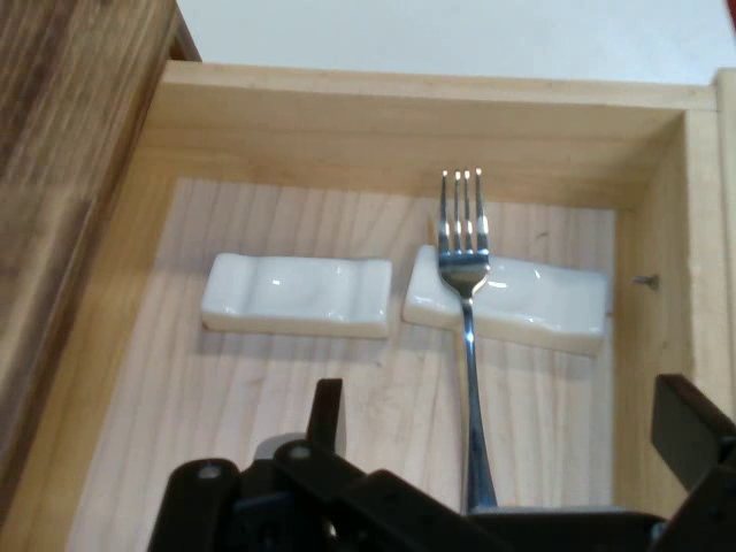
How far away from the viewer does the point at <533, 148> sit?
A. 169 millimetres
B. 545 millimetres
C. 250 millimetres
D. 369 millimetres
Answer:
D
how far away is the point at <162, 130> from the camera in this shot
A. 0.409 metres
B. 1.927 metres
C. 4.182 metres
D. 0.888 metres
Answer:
A
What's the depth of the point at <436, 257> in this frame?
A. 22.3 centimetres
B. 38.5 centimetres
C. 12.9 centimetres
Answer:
B
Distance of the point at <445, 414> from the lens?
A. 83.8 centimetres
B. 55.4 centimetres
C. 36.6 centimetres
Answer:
C
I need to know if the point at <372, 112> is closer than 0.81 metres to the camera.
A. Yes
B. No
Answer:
A
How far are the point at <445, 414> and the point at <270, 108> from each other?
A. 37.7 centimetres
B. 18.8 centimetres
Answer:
B
